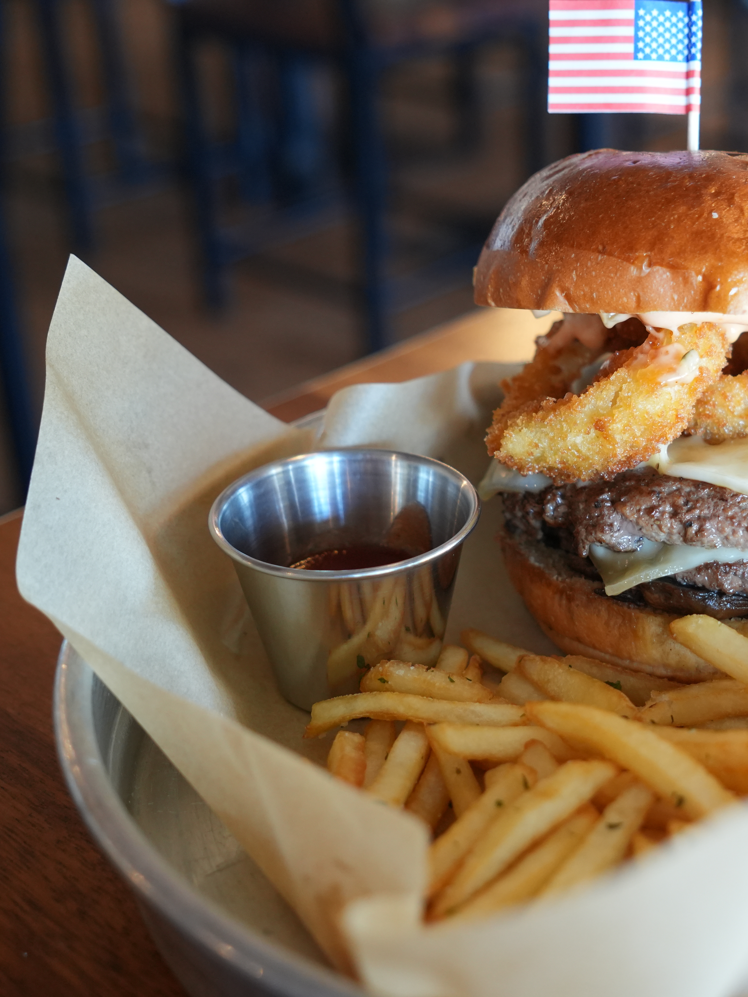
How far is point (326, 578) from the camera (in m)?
0.38
